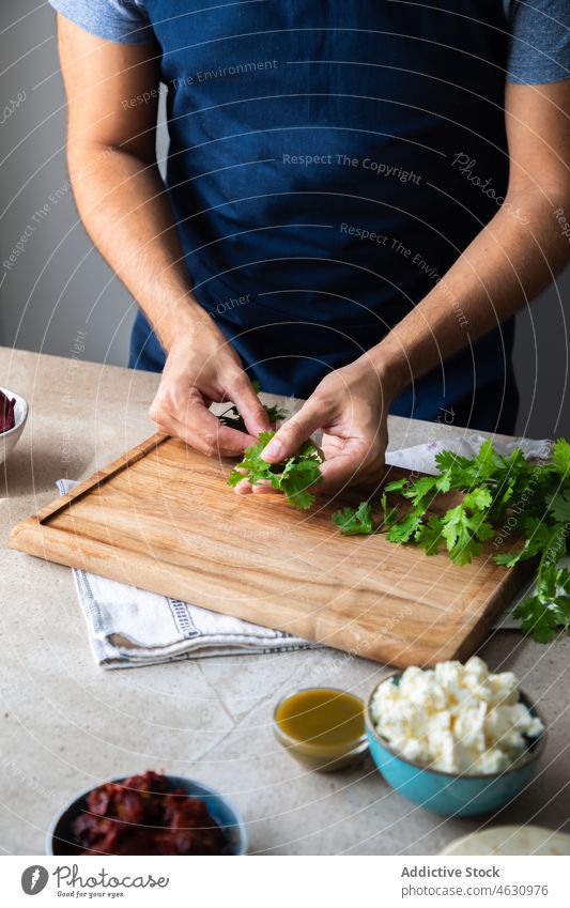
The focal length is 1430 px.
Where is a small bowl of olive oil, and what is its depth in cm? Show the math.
Pixel: (322, 728)
Endpoints: (275, 707), (367, 749)
Apparent size = √((367 - 275)² + (749 - 707)²) = 101 px
True size ≈ 7.3 cm
Distance from the camera = focal length × true size / apparent size = 1430 × 7.3 / 101 = 103.4 cm
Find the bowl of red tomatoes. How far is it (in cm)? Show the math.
Pixel: (147, 820)
Endpoints: (50, 825), (241, 818)
Apparent size = √((241 - 50)² + (825 - 818)²) = 191 px
True size ≈ 12.5 cm
Distance from the camera = focal length × true size / apparent size = 1430 × 12.5 / 191 = 93.6 cm
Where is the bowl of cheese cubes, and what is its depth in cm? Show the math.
Pixel: (455, 736)
Endpoints: (367, 714), (538, 757)
Apparent size = √((538 - 367)² + (757 - 714)²) = 176 px
True size ≈ 11.9 cm
Distance from the camera = focal length × true size / apparent size = 1430 × 11.9 / 176 = 96.7 cm
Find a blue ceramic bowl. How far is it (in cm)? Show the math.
Pixel: (194, 788)
Endpoints: (50, 825), (236, 812)
Apparent size = √((236 - 50)² + (825 - 812)²) = 186 px
True size ≈ 12.2 cm
Distance from the camera = focal length × true size / apparent size = 1430 × 12.2 / 186 = 93.8 cm
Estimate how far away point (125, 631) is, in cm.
116.5
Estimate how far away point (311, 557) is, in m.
1.266
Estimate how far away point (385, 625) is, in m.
1.161
